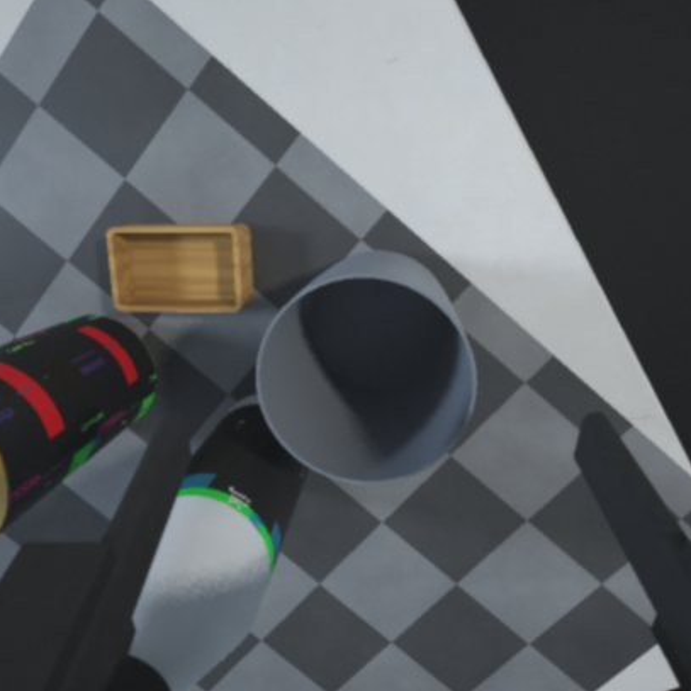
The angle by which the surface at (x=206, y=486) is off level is 90°.
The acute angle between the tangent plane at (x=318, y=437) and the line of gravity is 0°.
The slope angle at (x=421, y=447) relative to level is 90°.
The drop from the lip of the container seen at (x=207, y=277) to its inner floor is 1.8 cm.
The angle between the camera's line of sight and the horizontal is 73°.
